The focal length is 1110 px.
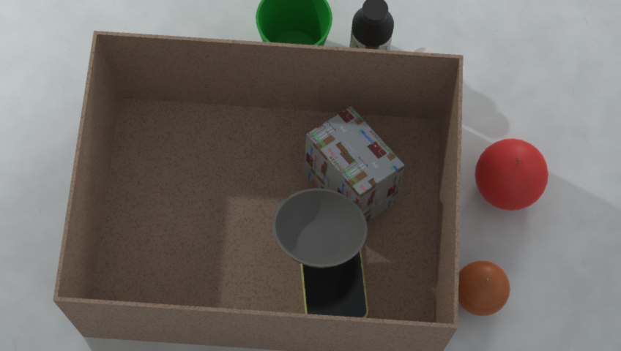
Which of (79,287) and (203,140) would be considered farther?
(203,140)

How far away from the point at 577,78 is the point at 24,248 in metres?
0.700

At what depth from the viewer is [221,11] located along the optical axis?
4.595 ft

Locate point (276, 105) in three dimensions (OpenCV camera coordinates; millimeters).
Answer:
(-41, -85, 1343)

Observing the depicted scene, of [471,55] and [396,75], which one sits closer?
[396,75]

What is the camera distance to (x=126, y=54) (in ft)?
4.064

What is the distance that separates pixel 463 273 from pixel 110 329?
1.293ft

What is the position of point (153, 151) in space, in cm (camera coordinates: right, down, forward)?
(-18.9, -2.9, 133.0)

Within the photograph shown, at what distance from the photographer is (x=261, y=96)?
1320 mm

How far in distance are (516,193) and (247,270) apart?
319 mm

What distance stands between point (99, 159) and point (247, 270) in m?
0.212

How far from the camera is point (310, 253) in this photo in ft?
3.988

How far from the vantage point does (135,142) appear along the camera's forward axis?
4.375ft

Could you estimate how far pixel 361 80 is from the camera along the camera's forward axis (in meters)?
1.261

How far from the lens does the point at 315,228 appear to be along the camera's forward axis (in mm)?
1236

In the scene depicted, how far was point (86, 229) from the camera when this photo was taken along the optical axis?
121.3 cm

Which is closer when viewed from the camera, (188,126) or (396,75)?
(396,75)
